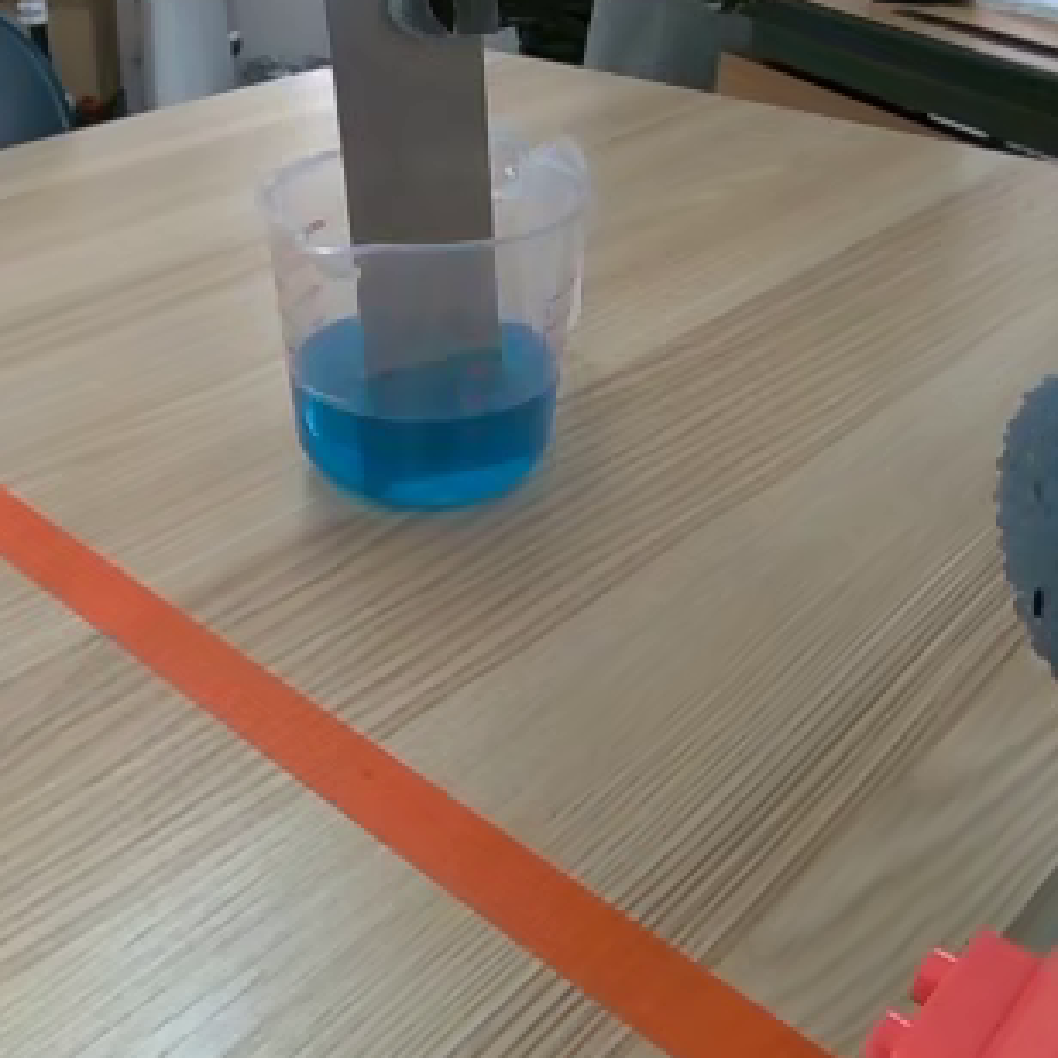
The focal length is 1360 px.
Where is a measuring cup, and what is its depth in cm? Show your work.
Pixel: (431, 424)
Edge pixels: (287, 336), (575, 318)
Apparent size = √((575 - 287)² + (336 - 318)²) = 289 px
Real size ≈ 8.1 cm
Depth = focal length · real size / apparent size = 1360 · 8.1 / 289 = 38.1 cm
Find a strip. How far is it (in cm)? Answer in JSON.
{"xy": [699, 1018], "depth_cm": 23.7}
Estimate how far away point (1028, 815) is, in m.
0.280
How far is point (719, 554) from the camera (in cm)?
36.9
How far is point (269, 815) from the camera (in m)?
0.284
